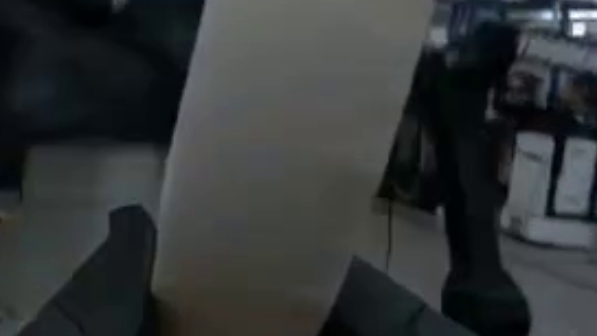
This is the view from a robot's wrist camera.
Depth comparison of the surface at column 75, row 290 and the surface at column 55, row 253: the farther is the surface at column 55, row 253.
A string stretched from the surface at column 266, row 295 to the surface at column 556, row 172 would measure 566.6 centimeters.
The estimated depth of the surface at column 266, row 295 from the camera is 7.7 centimeters.
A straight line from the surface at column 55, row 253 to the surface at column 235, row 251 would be 366.2 centimeters long.
